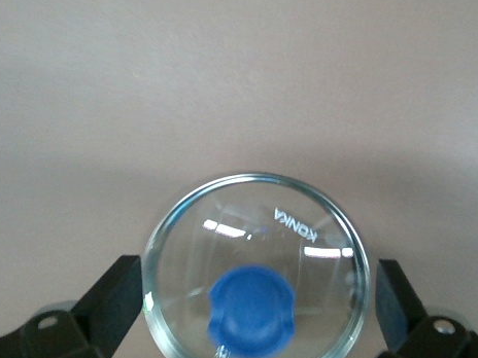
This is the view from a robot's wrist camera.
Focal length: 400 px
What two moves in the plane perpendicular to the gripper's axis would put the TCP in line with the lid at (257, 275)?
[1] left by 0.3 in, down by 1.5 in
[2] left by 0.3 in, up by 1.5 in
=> 1
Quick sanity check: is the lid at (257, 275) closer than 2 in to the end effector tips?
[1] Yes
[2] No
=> 2
